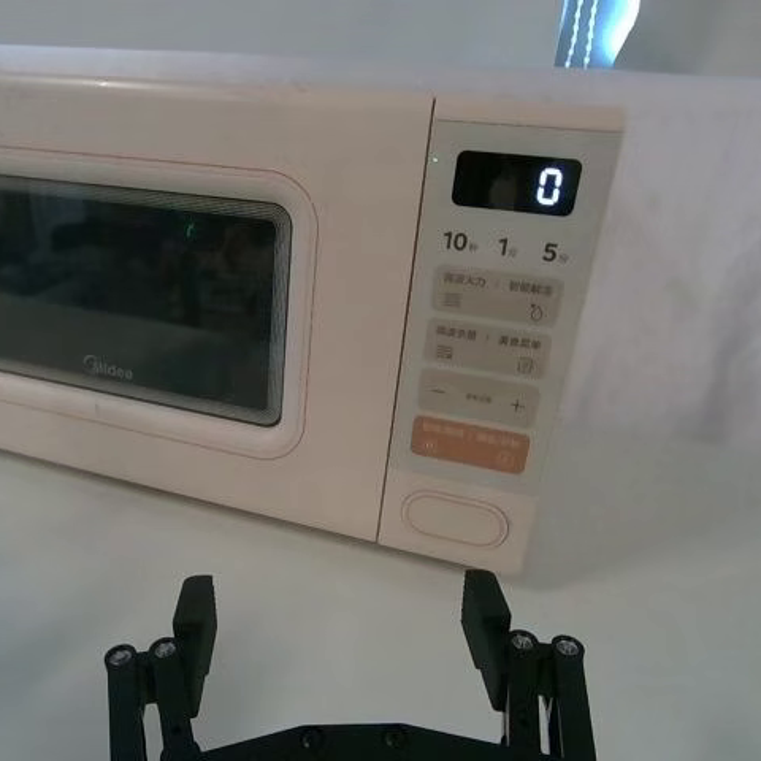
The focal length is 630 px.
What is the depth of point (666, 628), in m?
0.332
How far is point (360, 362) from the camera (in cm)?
32.5
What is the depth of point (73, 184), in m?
0.337
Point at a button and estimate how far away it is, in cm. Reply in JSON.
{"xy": [443, 516], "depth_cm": 34.1}
